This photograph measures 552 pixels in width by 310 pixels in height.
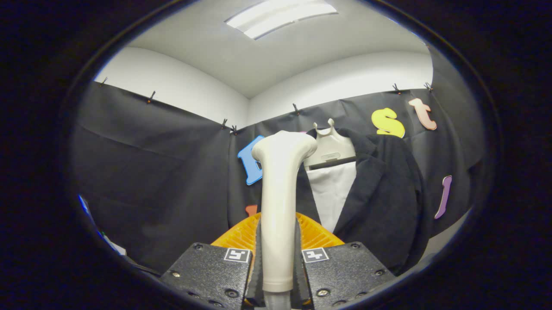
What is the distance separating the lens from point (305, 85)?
1.345 m

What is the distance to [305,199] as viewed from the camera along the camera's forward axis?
0.891 ft

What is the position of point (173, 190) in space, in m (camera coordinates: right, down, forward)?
(-0.569, 0.208, 0.556)

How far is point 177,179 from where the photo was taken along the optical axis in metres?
0.601

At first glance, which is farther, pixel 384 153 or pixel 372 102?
pixel 372 102

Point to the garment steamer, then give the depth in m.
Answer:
(280, 202), 0.114 m

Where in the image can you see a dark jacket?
(384, 198)

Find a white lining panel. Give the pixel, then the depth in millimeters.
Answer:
(332,193), 268 millimeters

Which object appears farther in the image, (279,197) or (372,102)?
(372,102)

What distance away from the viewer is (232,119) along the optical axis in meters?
1.574

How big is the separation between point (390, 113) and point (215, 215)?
130.9cm

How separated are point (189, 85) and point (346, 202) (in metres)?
1.710

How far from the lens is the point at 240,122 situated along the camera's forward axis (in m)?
1.689

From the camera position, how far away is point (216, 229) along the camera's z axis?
673 millimetres

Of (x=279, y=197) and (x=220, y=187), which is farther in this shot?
(x=220, y=187)

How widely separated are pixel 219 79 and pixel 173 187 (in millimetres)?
1666

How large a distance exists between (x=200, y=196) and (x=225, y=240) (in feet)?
2.533

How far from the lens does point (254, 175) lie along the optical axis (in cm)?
81.6

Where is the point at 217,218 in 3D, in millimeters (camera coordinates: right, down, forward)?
(-387, 444, 722)

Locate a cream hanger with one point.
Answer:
(330, 146)

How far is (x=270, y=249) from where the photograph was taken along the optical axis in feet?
0.268
